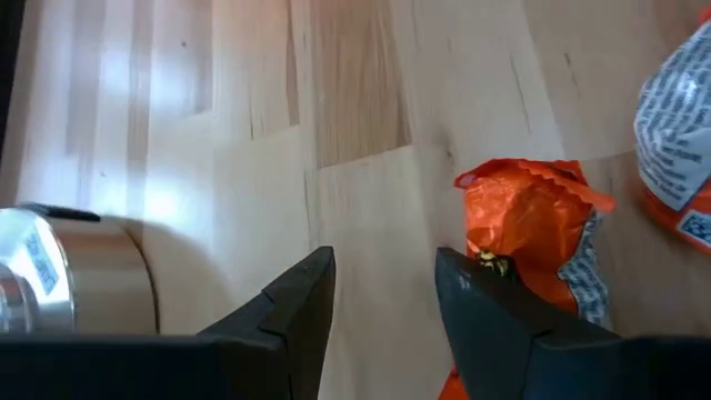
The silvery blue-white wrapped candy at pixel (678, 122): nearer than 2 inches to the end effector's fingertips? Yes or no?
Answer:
no
